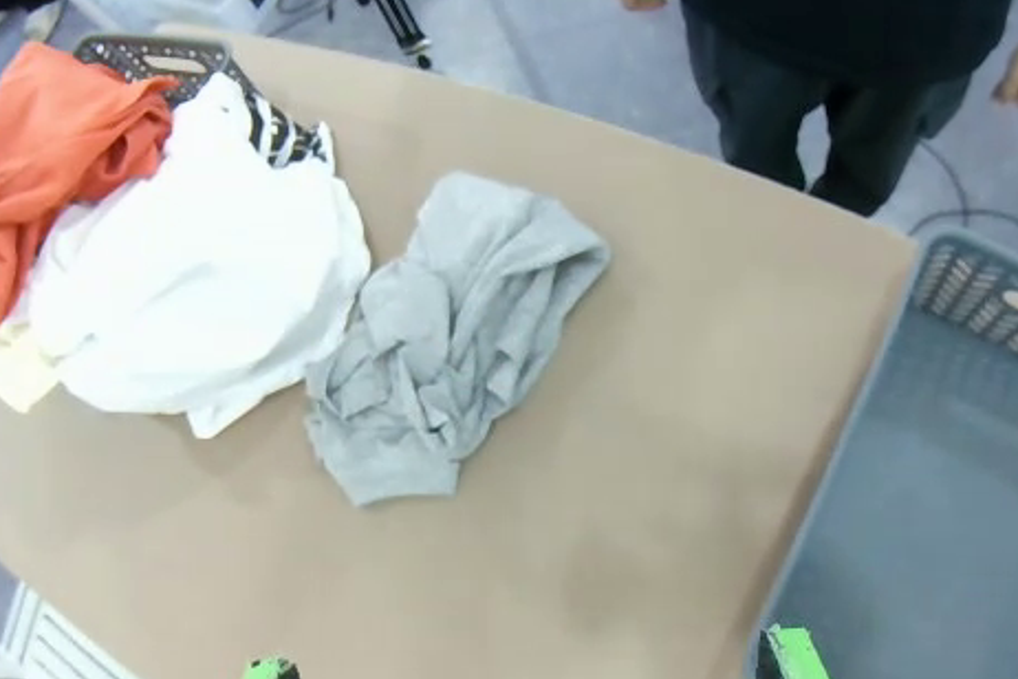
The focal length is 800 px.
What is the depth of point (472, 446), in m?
0.570
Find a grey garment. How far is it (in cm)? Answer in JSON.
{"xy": [457, 327], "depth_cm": 55.7}
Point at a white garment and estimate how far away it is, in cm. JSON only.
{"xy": [192, 294], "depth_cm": 51.6}
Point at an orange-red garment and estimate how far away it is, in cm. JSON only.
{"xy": [65, 131], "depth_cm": 48.7}
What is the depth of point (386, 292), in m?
0.574
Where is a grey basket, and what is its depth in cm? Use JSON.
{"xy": [970, 572], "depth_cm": 52.3}
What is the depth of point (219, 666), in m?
0.614
